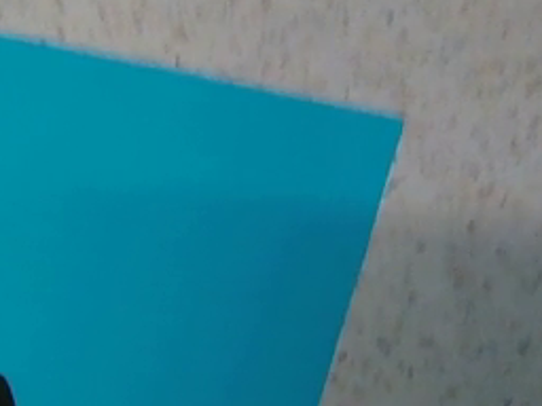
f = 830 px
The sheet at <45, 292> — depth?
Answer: ~9.0 in.
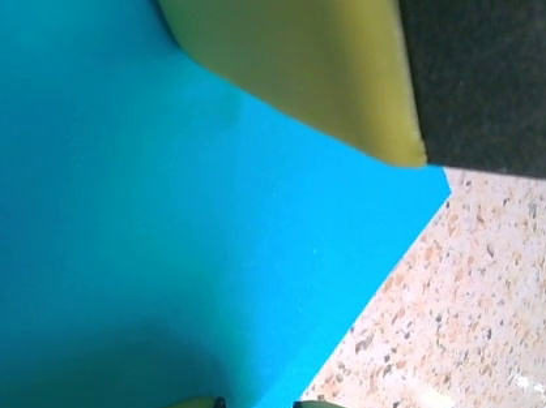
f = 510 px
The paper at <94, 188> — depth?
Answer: ~2.8 in.
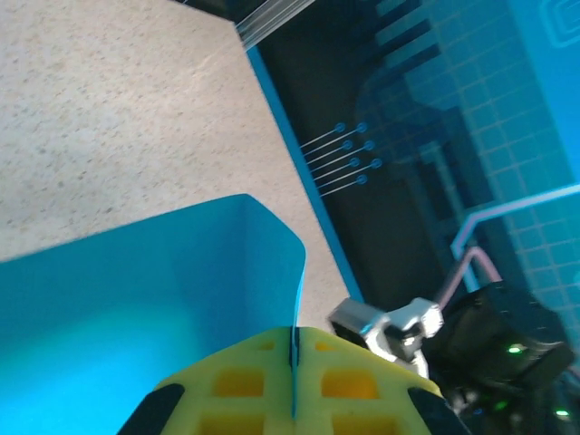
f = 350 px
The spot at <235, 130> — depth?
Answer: ~22.0 in.
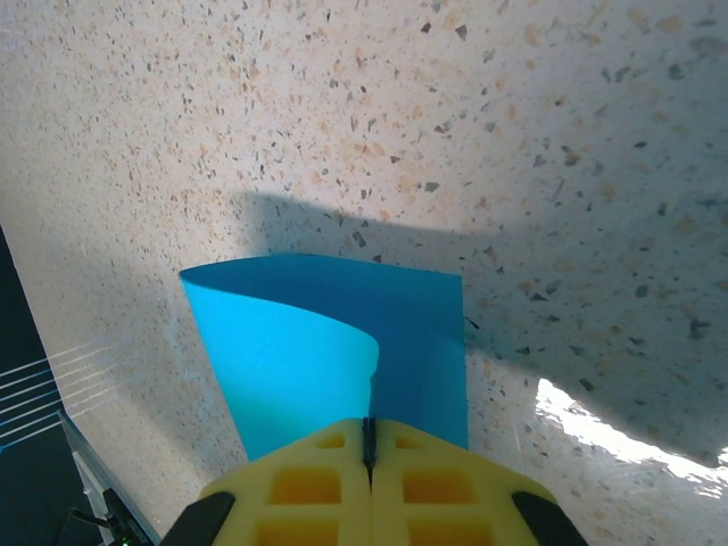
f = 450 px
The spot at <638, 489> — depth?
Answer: ~3.5 in.
